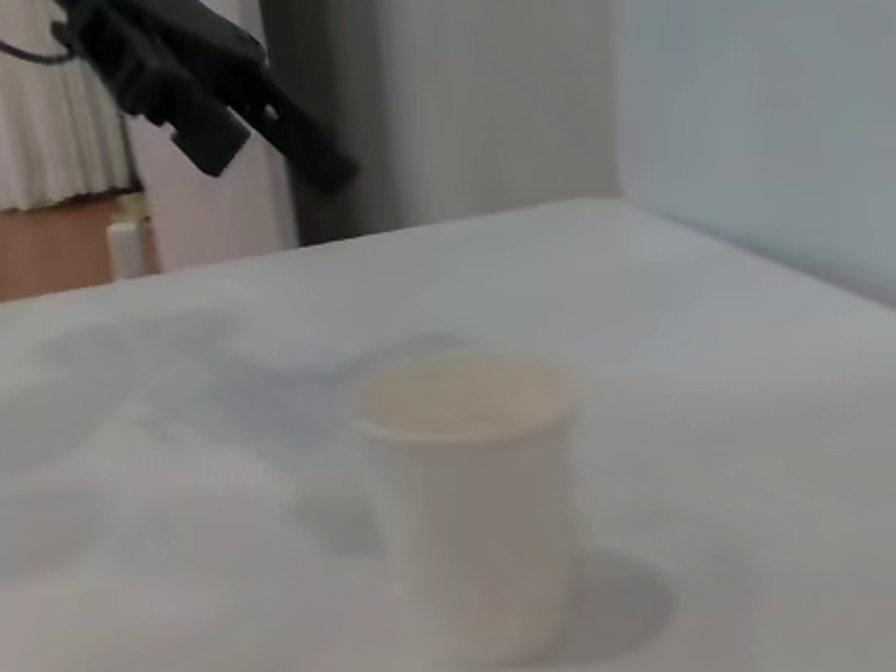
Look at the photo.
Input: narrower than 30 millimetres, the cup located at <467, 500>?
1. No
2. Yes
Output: 1
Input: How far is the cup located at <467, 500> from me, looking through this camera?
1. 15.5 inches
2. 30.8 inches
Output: 1
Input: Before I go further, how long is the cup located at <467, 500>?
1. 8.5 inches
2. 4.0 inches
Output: 2
